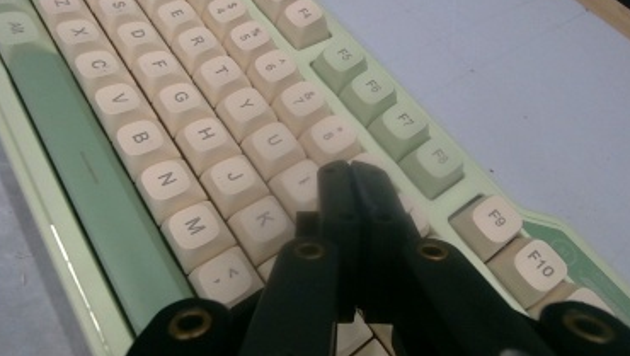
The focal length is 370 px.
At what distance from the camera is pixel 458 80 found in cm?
21.7

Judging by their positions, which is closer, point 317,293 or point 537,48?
point 317,293

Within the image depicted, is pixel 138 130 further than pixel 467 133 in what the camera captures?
No

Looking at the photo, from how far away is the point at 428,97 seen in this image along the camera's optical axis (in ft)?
0.672

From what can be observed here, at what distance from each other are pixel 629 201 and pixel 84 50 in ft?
0.873

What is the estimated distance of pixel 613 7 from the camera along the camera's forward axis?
33.1 centimetres

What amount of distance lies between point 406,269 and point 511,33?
0.809 ft

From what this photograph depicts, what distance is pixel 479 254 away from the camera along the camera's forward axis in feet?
0.408

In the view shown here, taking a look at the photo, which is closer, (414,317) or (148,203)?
(414,317)

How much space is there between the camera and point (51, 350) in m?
0.115

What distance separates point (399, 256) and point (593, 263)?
100mm

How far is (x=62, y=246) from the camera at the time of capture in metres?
0.112

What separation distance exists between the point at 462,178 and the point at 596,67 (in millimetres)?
192

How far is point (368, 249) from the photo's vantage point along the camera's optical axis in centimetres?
7.8

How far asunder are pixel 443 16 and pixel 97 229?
0.239 meters

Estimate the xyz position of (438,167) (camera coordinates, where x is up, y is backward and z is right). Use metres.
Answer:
(0.004, -0.132, 0.044)

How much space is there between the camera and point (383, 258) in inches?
3.07

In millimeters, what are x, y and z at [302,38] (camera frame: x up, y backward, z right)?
(60, -160, -5)

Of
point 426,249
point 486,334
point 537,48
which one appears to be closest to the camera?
point 486,334

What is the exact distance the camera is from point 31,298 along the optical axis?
121 millimetres

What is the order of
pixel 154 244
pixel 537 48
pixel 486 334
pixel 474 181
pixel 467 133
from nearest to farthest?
1. pixel 486 334
2. pixel 154 244
3. pixel 474 181
4. pixel 467 133
5. pixel 537 48

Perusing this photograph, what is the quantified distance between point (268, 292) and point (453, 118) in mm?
170

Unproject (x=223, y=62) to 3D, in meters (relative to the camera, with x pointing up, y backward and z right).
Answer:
(0.046, -0.146, -0.036)
